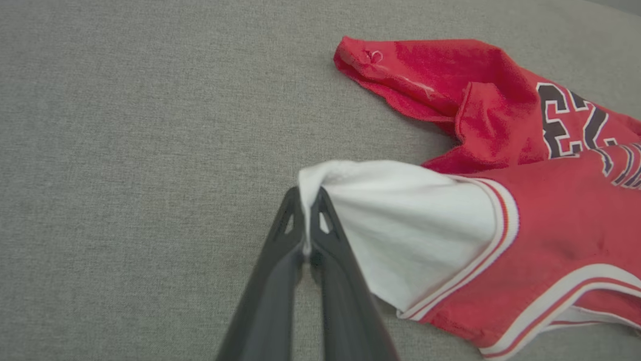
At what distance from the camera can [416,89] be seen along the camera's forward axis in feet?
0.791

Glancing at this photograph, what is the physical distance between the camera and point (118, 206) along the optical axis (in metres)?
0.176

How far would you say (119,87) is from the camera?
0.201m

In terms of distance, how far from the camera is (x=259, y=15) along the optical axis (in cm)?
25.3

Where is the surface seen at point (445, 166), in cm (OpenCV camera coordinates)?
(8.8, -1.0, 21.7)

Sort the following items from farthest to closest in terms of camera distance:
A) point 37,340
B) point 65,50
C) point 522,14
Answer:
point 522,14
point 65,50
point 37,340

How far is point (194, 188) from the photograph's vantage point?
0.190 m

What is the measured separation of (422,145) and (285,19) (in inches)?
6.34

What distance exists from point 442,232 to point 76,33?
0.293m

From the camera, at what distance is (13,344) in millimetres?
146

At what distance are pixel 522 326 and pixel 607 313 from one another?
0.082 metres

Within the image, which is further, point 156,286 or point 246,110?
point 246,110

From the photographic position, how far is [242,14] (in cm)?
25.0

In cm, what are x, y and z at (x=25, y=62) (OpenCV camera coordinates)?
(-21.9, -8.8, 19.4)

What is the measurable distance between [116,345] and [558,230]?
0.266m

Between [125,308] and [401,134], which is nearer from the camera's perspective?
[125,308]

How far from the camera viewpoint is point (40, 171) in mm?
171

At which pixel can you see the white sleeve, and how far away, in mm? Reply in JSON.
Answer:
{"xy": [393, 222], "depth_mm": 131}
